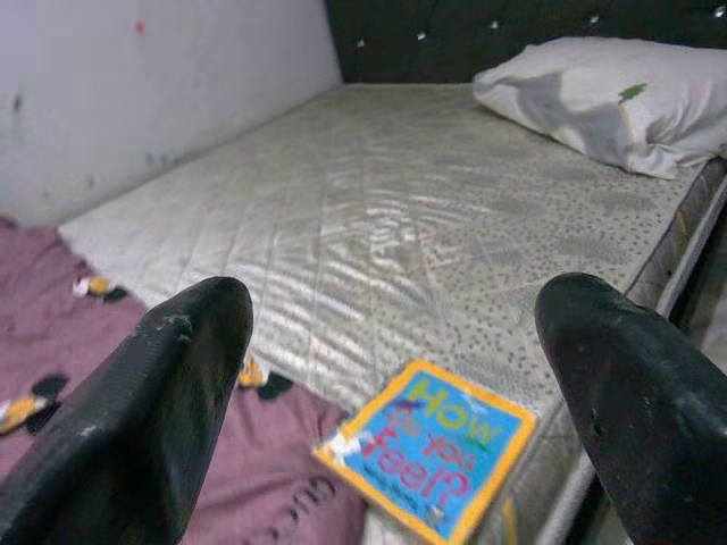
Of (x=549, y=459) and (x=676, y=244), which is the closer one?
(x=549, y=459)

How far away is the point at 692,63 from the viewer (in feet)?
2.78

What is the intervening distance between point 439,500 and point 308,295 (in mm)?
402

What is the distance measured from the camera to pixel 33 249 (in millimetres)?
1013

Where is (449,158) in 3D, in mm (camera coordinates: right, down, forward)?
(193, -266, 1071)

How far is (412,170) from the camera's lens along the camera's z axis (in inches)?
41.46

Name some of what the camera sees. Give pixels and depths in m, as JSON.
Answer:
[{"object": "white pillow", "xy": [602, 95], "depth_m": 0.886}, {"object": "bright picture book", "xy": [431, 446], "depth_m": 0.465}]

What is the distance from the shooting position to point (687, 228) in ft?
2.41

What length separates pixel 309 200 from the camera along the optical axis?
1039 mm

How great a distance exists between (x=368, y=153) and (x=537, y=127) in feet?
1.35

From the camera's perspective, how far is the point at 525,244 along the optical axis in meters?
0.74

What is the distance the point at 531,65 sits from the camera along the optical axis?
43.37 inches

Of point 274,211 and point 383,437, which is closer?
point 383,437

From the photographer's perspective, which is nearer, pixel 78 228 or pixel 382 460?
pixel 382 460

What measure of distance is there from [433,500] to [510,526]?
0.250 ft

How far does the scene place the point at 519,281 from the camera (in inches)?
26.46

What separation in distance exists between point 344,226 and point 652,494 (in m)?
0.85

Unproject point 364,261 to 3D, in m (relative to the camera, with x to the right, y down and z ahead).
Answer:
(-0.003, -0.020, 0.792)
